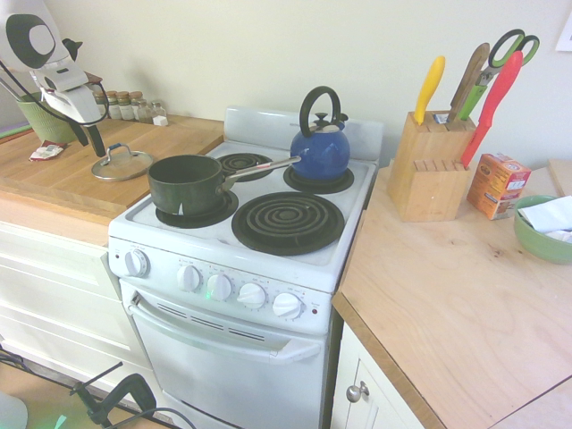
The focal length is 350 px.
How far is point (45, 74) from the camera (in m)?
0.697
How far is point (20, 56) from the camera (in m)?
0.601
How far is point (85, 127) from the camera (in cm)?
77.8
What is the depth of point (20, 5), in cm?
61.7
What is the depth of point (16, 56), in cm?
60.0
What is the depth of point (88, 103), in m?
0.729
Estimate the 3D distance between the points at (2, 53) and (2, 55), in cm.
0.5
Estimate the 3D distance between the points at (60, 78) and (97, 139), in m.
0.156
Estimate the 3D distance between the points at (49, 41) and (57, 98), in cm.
16.1
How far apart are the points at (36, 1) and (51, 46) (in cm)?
8.9
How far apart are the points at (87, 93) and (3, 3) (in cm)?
18.3
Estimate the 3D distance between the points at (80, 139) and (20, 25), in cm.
32.3
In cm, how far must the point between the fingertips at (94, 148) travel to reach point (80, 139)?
4.4
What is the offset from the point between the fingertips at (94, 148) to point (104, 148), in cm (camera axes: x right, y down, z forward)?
4.1, 0.6, -3.1
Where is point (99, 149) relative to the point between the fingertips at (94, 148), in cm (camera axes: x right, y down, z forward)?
3.4, 0.9, -3.9
